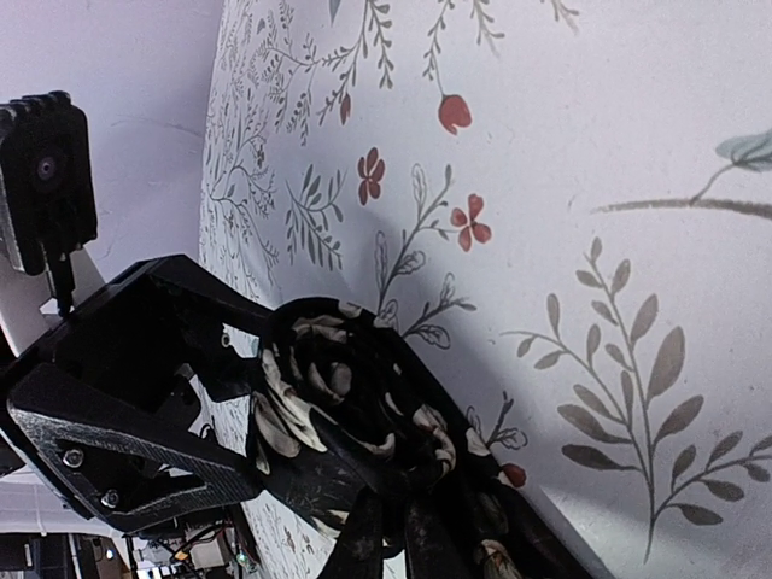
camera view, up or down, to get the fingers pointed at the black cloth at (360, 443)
In the picture, up.

